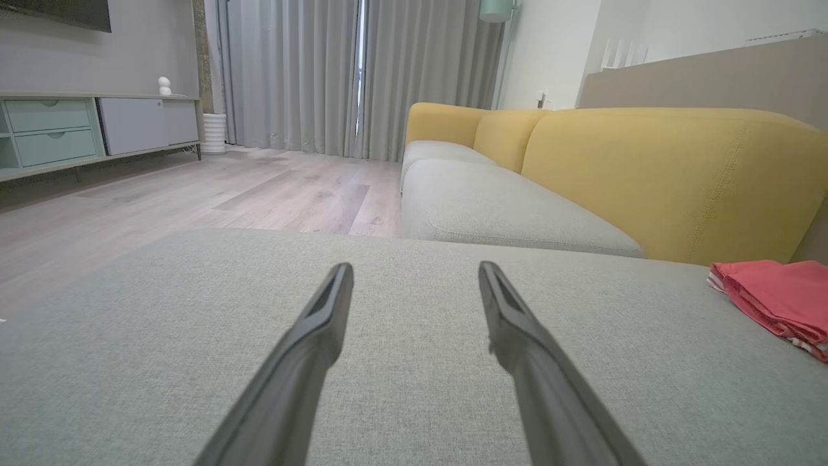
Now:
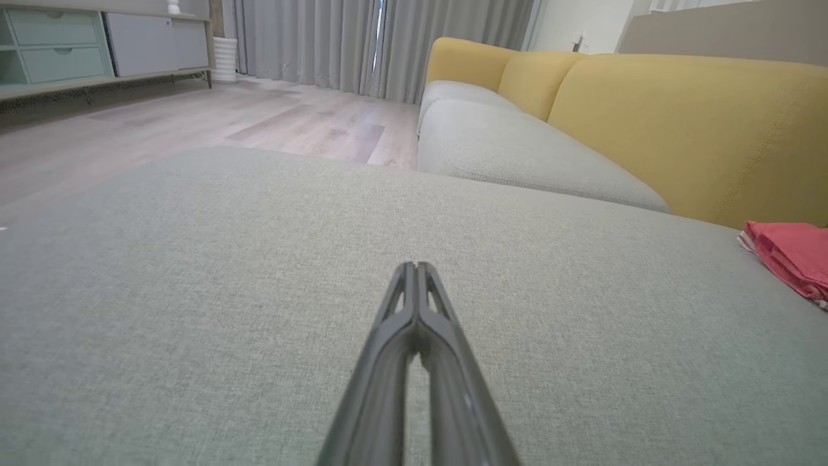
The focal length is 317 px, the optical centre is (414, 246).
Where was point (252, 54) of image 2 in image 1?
[241, 126]
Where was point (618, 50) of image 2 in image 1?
[578, 105]
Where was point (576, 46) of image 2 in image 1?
[540, 103]
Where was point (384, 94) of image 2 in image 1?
[368, 154]
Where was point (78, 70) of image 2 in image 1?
[70, 151]
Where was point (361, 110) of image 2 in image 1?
[346, 172]
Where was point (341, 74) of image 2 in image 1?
[326, 139]
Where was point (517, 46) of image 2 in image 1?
[488, 106]
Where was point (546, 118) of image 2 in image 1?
[519, 170]
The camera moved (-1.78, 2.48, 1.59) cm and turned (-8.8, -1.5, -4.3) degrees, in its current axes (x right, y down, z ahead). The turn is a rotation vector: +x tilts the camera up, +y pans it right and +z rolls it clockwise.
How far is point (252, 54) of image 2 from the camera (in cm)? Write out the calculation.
In image 1: (241, 126)
Lens distortion: small
With the camera's turn undone = (241, 126) rotated by (8.8, 1.5, 4.3) degrees = (251, 55)
Shift in x = 251 - 252 = -1 px, too small to triangulate
Depth ≈ 329.0 cm
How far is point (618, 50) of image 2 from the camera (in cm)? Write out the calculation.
In image 1: (578, 105)
Lens distortion: small
With the camera's turn undone = (578, 105) rotated by (8.8, 1.5, 4.3) degrees = (616, 54)
Shift in y = 54 - 50 = 4 px, too small to triangulate
Depth ≈ 158.1 cm
